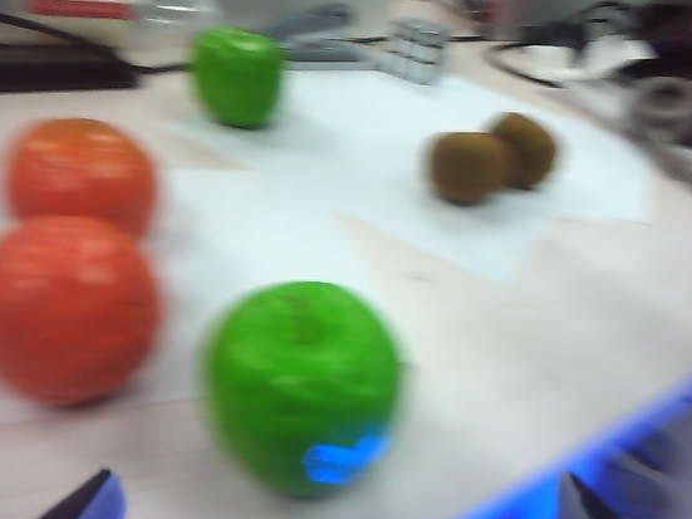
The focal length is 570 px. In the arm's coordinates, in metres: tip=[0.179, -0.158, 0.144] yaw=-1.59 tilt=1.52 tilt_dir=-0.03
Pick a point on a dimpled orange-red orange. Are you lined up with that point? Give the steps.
Dimpled orange-red orange: pixel (69, 290)
Spot straight below the gripper: below the image
Offset right in the image: about -0.103 m
Offset up in the image: about 0.109 m
Image right, in the arm's axes = (cos(yaw), sin(yaw)) = (cos(-1.59), sin(-1.59)) = (-0.019, -1.000)
Image up, in the arm's axes = (-sin(yaw), cos(yaw)) = (1.000, -0.019)
Move = offset right * image right + offset up * image up = -0.103 * (-0.019, -1.000) + 0.109 * (1.000, -0.019) = (0.111, 0.101) m
Target = tip + move = (0.179, -0.158) + (0.111, 0.101) = (0.290, -0.057) m
Distance to move = sqrt(0.111^2 + 0.101^2) = 0.150 m
Lined up (within 0.02 m)? 0.150 >= 0.02, so no
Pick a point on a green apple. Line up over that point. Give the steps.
Green apple: pixel (236, 64)
Spot straight below the gripper: below the image
Offset right in the image: about -0.110 m
Offset up in the image: about 0.394 m
Image right, in the arm's axes = (cos(yaw), sin(yaw)) = (cos(-1.59), sin(-1.59)) = (-0.019, -1.000)
Image up, in the arm's axes = (-sin(yaw), cos(yaw)) = (1.000, -0.019)
Move = offset right * image right + offset up * image up = -0.110 * (-0.019, -1.000) + 0.394 * (1.000, -0.019) = (0.396, 0.103) m
Target = tip + move = (0.179, -0.158) + (0.396, 0.103) = (0.575, -0.055) m
Distance to move = sqrt(0.396^2 + 0.103^2) = 0.409 m
Lined up to begin with (within 0.02 m)? 0.409 >= 0.02, so no
